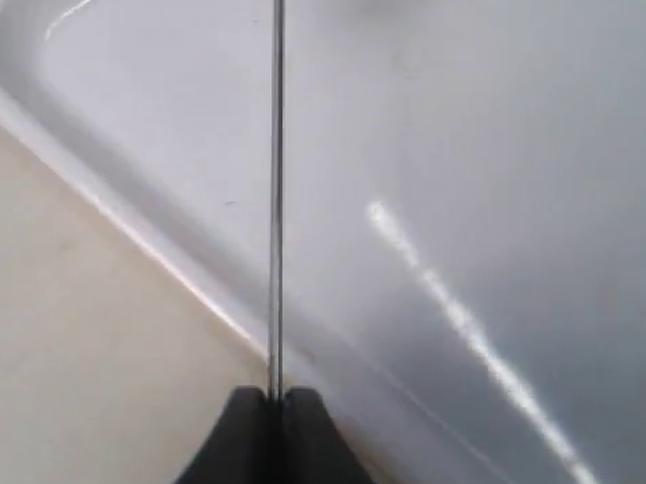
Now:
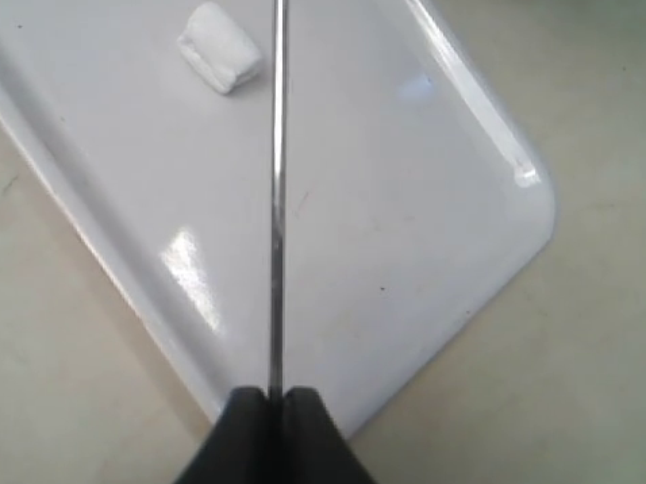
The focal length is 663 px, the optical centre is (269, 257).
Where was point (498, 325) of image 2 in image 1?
out of view
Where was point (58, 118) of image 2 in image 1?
[318, 316]
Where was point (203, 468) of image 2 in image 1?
on the gripper
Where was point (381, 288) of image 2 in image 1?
out of view
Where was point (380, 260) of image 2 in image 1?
out of view
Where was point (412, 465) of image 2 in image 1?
out of view
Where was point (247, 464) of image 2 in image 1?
on the gripper
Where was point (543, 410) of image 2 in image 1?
out of view
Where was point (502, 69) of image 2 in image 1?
out of view
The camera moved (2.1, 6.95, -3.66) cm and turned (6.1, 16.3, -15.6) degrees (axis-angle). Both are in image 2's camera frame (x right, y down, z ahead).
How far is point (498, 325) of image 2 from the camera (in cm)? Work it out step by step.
Same point in image 1: out of view, so can't triangulate
Depth by eye ≈ 25.2 cm
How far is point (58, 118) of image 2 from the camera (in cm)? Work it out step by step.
Same point in image 1: (318, 316)
Lens distortion: small
Without the rotation = (318, 316) rotated by (-6.1, -16.3, 15.6) degrees = (100, 375)
Parallax in y = 375 − 118 = 257 px
Pixels from centre = 375 − 257 = 118 px
Depth = (focal length × move down − pixels from centre × move ahead) ÷ parallax = (663 × 6.95 − 118 × (-3.66)) ÷ 257 = (4607.85 − (-431.88)) ÷ 257 = 5039.73 ÷ 257 = 19.6 cm
